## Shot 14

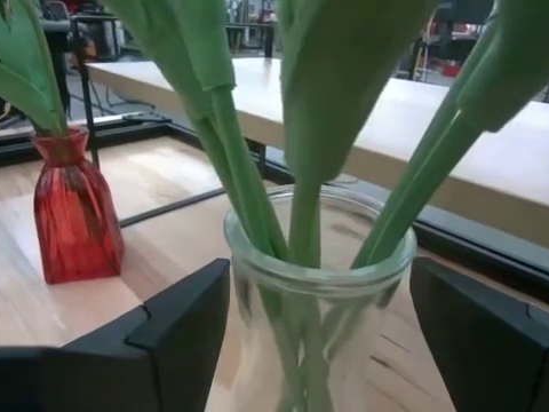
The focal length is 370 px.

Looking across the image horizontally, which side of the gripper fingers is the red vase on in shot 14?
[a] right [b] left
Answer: b
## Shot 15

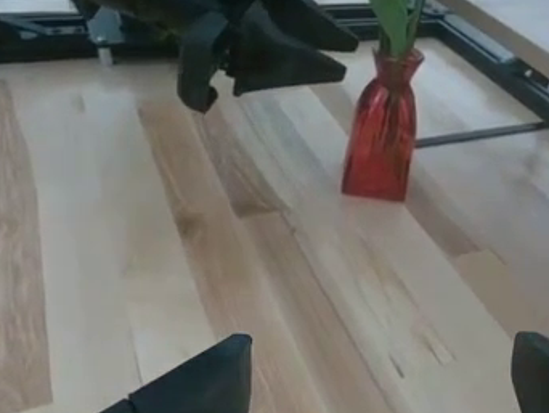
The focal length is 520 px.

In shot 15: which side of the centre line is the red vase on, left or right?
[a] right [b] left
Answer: a
